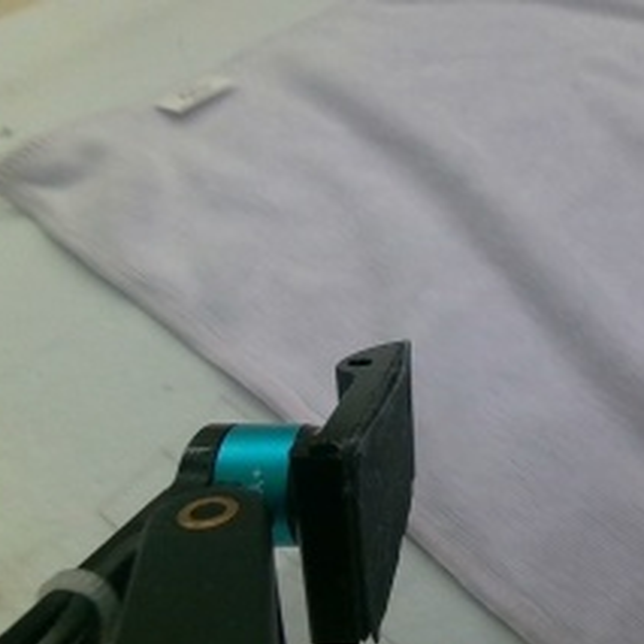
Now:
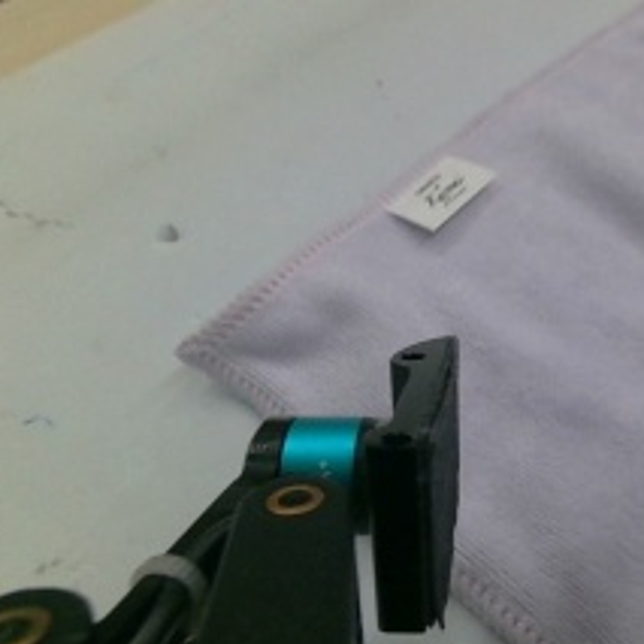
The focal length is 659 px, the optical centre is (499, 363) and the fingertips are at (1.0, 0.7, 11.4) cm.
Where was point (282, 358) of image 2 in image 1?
[56, 184]
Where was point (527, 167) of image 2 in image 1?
[273, 83]
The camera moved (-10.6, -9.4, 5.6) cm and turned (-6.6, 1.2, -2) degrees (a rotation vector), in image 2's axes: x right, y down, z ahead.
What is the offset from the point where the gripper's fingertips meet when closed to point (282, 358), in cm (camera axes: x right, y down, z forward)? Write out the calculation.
Same point in image 1: (56, 184)
Lens distortion: small
Without the rotation = (56, 184) rotated by (6.6, -1.2, 2) degrees = (25, 79)
Disparity in y = 79 − 358 = -279 px
Pixels from centre = 79 − 363 = -284 px
Depth = (focal length × move down − pixels from centre × move ahead) / disparity = (659 × (-9.4) − (-284) × 5.6) / (-279) = (-6194.6 − (-1590.4)) / (-279) = -4604.2 / (-279) = 16.5 cm
Right of the camera = (x − centre x) × depth / focal length = (282 − 499) × 16.5 / 659 = -5.4 cm
Down from the camera = (y − centre y) × depth / focal length = (358 − 363) × 16.5 / 659 = -0.1 cm
Offset = (right, down, depth) − fingertips = (-5.4, -0.1, 16.5) − (1.0, 0.7, 11.4) = (-6.4, -0.8, 5.1) cm
Is that point where the fingertips would close? no
